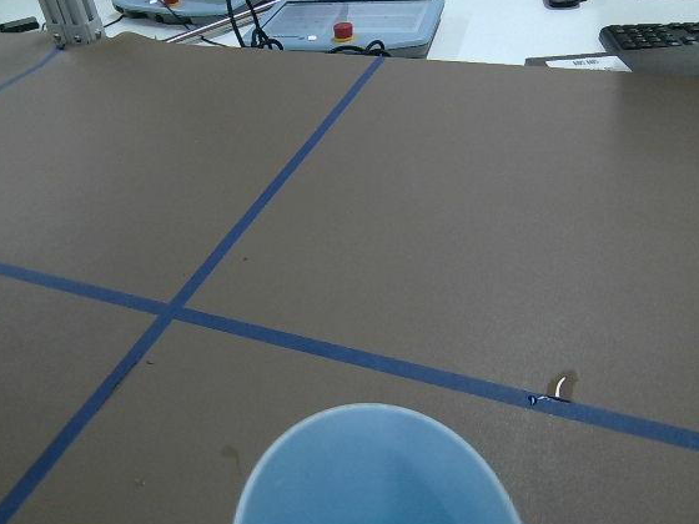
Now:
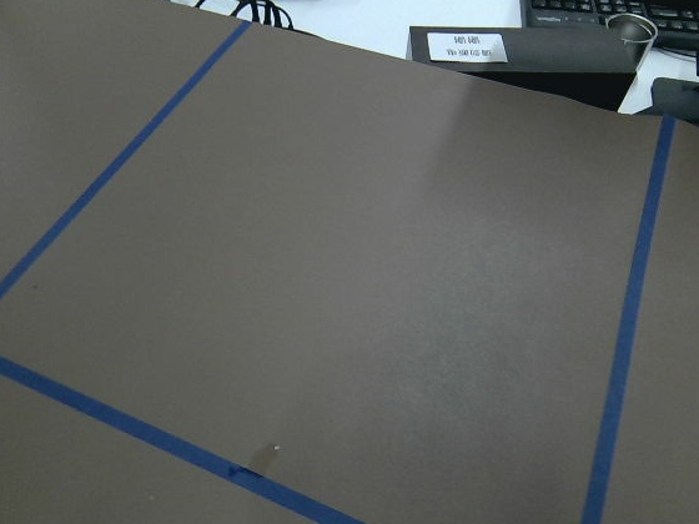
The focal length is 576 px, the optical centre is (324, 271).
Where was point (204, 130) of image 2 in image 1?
[373, 130]
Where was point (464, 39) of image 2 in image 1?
[583, 62]
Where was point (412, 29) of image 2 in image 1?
[529, 60]
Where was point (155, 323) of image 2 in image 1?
[384, 277]
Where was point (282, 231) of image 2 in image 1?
[487, 194]
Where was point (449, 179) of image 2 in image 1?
[639, 141]
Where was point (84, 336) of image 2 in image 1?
[311, 294]
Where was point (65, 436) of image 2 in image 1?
[322, 381]
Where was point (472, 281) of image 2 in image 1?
out of view
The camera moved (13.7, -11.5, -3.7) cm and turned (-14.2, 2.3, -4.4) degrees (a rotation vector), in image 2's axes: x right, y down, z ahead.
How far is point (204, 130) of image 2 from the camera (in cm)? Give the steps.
Same point in image 1: (373, 130)
Lens distortion: small
With the camera's turn undone = (373, 130) rotated by (14.2, -2.3, 4.4) degrees = (371, -30)
Disparity in x = 371 - 204 = 167 px
Pixels from centre = 371 - 324 = 47 px
Depth = (focal length * move right - pixels from centre * move ahead) / disparity = (576 * 13.7 - 47 * (-3.7)) / 167 = (7891.2 - (-173.9)) / 167 = 8065.1 / 167 = 48.3 cm
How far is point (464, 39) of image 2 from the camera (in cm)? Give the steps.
Same point in image 1: (583, 62)
Lens distortion: small
With the camera's turn undone = (583, 62) rotated by (14.2, -2.3, 4.4) degrees = (609, -90)
Disparity in x = 609 - 464 = 145 px
Pixels from centre = 609 - 324 = 285 px
Depth = (focal length * move right - pixels from centre * move ahead) / disparity = (576 * 13.7 - 285 * (-3.7)) / 145 = (7891.2 - (-1054.5)) / 145 = 8945.7 / 145 = 61.7 cm
